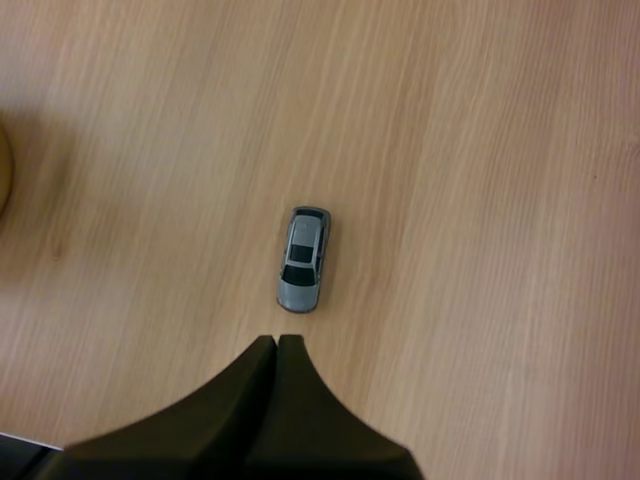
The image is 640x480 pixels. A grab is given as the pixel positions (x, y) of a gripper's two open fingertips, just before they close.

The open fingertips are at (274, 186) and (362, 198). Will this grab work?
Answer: No

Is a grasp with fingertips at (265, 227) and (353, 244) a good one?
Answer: Yes

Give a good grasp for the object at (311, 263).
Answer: [[268, 253], [341, 265]]

